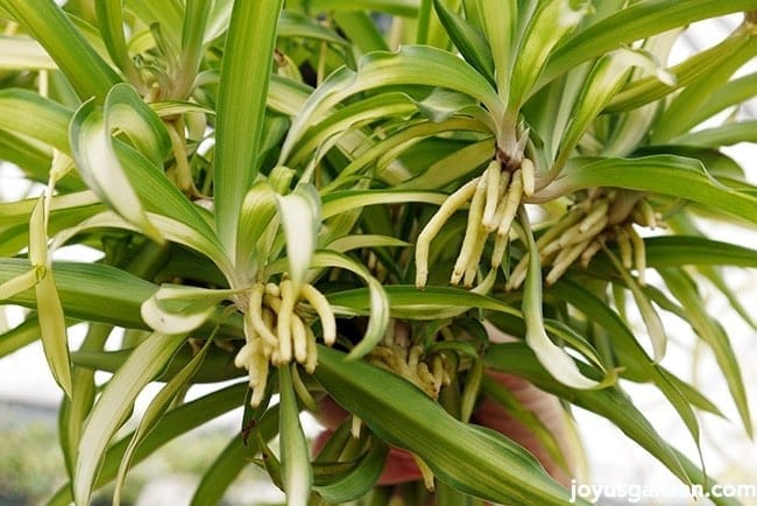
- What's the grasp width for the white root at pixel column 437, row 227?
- Roughly 4 mm.
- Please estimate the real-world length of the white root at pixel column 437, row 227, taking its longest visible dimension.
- Approximately 38 mm.
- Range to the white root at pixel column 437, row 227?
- It's 411 mm away.
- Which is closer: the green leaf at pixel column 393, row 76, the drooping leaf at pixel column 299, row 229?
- That's the drooping leaf.
